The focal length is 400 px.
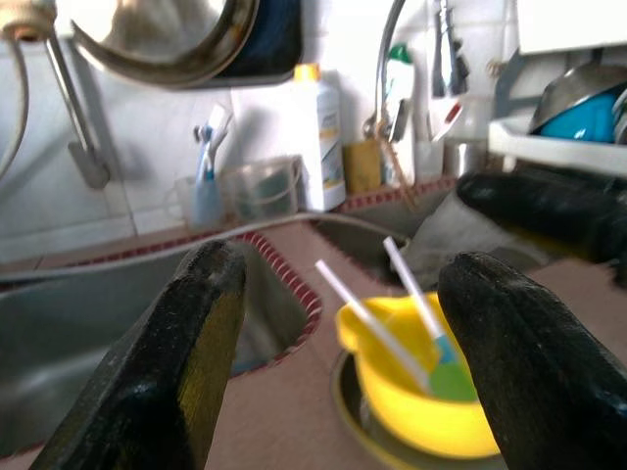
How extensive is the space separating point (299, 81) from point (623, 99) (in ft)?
1.818

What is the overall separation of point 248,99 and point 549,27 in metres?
0.501

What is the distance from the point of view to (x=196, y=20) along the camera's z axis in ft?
1.688

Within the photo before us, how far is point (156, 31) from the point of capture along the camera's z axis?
0.511 metres

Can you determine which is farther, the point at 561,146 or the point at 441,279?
the point at 561,146

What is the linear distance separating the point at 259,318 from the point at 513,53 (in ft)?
2.493

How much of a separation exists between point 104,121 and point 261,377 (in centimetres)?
47.3

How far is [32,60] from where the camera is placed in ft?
1.717

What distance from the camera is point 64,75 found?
0.518 meters

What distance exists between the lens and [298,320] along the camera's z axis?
43.9 cm

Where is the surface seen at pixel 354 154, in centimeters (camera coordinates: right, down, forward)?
(7.1, -14.4, 72.0)

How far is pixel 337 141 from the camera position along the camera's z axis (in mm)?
649

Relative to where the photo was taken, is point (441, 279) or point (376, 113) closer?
point (441, 279)

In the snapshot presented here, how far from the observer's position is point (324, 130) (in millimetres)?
619

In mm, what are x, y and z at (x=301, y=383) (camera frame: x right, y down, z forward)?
(-11, 114, 297)

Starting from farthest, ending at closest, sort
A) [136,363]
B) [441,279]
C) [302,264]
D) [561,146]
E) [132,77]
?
[561,146], [132,77], [302,264], [441,279], [136,363]

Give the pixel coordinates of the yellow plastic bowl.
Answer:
[421,387]

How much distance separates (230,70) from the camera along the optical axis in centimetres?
59.9
